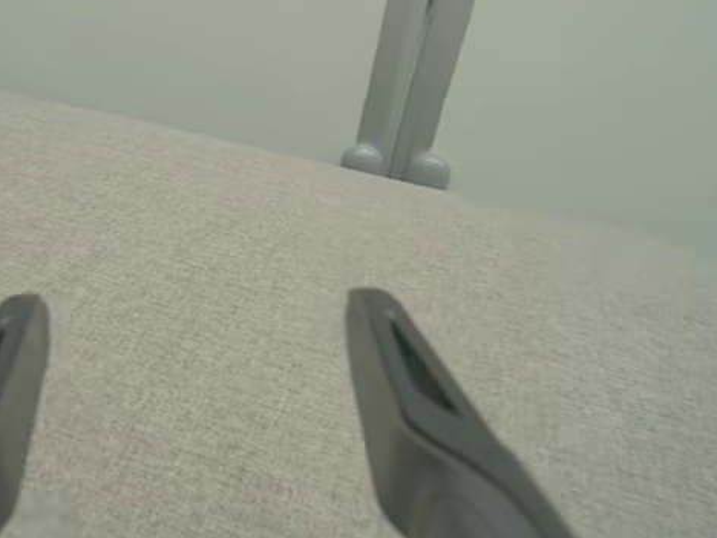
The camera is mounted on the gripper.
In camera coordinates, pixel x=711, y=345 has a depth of 339 millimetres.
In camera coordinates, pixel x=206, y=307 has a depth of 279 millimetres.
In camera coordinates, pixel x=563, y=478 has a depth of 253 millimetres.
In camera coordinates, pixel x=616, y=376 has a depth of 305 millimetres.
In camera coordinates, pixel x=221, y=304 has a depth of 282 millimetres.
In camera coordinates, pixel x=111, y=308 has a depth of 264 millimetres.
